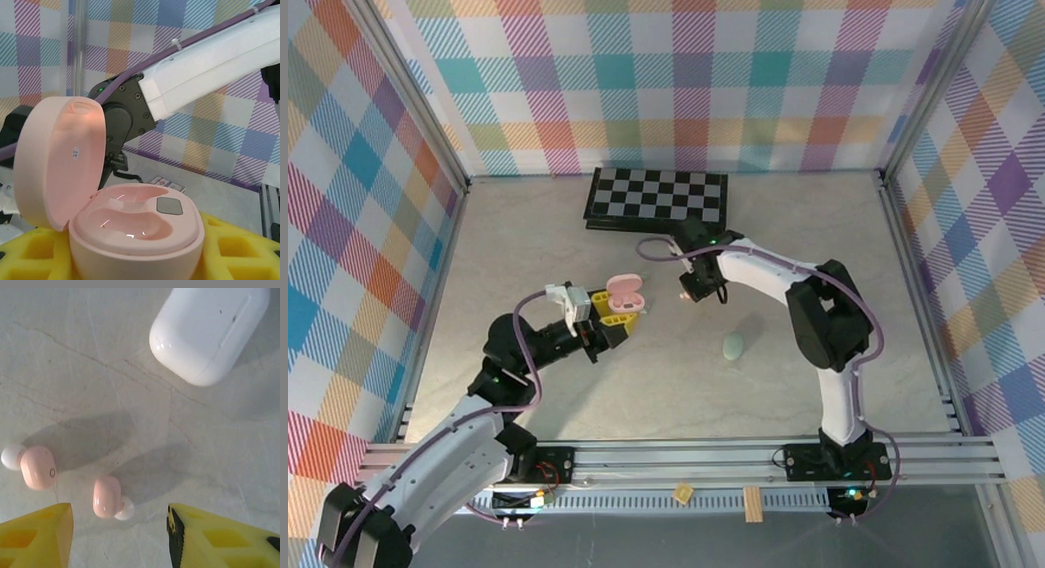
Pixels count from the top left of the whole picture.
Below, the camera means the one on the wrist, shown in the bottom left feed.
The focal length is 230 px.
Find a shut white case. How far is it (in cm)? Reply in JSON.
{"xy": [206, 328], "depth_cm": 10.1}
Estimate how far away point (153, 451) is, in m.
0.13
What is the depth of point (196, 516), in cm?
7.6
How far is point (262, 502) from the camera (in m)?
0.15
